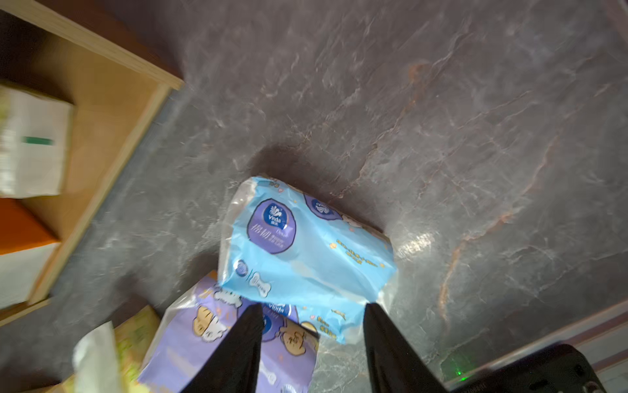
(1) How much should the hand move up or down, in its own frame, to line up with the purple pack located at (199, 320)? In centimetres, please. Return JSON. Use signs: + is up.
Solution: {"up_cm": -10.2}
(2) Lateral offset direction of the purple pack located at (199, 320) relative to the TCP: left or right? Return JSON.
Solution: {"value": "left"}
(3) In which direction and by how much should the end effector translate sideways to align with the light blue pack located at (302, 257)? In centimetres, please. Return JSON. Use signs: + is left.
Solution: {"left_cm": 0.8}
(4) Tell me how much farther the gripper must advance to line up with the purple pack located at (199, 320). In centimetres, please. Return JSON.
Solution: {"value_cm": 7.1}
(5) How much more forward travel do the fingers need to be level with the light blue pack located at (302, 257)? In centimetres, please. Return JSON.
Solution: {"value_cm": 7.8}
